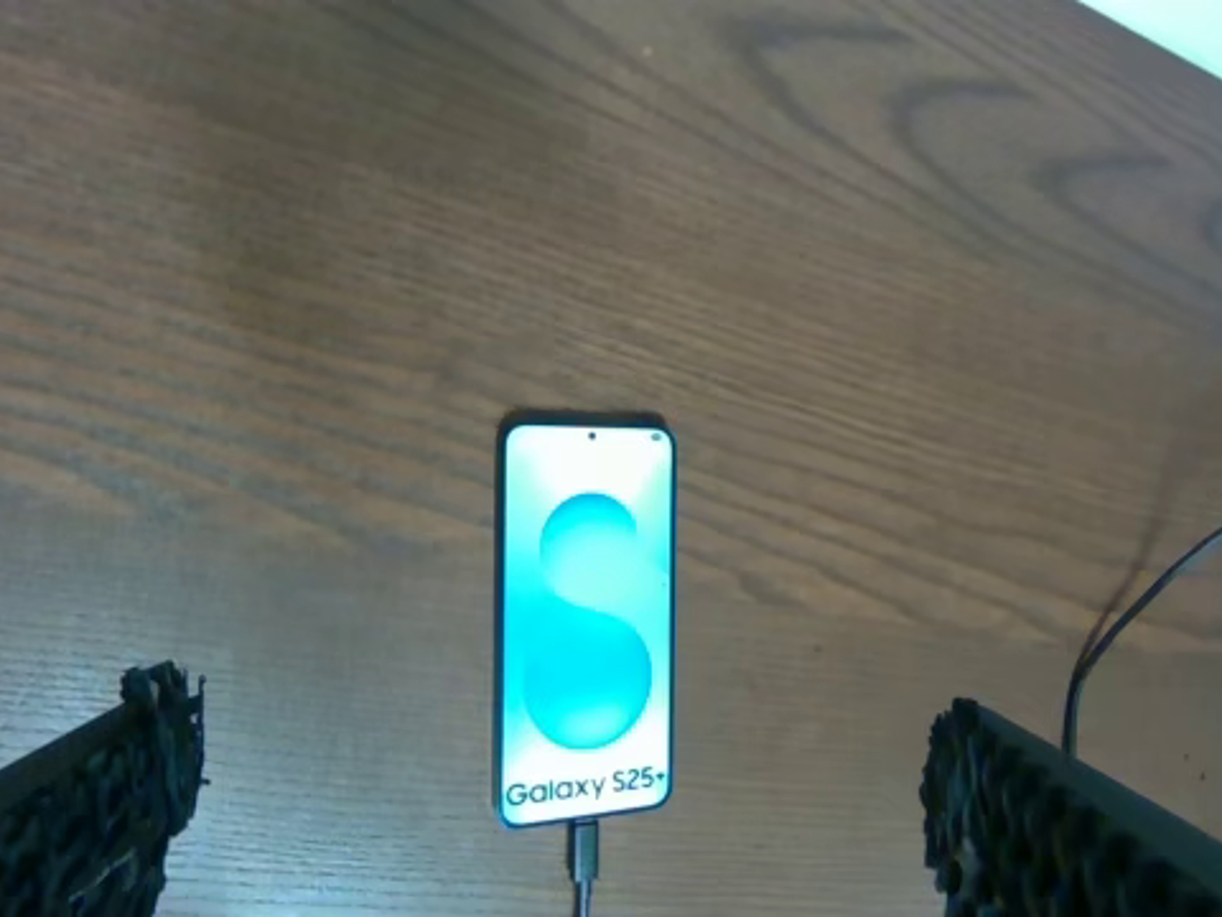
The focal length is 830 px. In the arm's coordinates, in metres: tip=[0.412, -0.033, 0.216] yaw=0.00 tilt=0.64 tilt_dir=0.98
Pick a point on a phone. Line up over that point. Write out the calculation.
Phone: at (586, 462)
Spot straight below the gripper: (321, 584)
Gap right in the picture ≈ 0.101 m
Gap up in the picture ≈ 0.047 m
Picture right, in the arm's axes = (cos(yaw), sin(yaw)) = (cos(0.00), sin(0.00)) = (1.000, 0.000)
Picture up, in the arm's axes = (-sin(yaw), cos(yaw)) = (0.000, 1.000)
Move = gap right × picture right + gap up × picture up = 0.101 × (1.000, 0.000) + 0.047 × (0.000, 1.000) = (0.101, 0.047) m
Target = tip + move = (0.412, -0.033) + (0.101, 0.047) = (0.513, 0.014) m
Length of the move = √(0.101² + 0.047²) = 0.111 m
Lined up to begin with (within 0.02 m)? 0.111 ≥ 0.02, so no
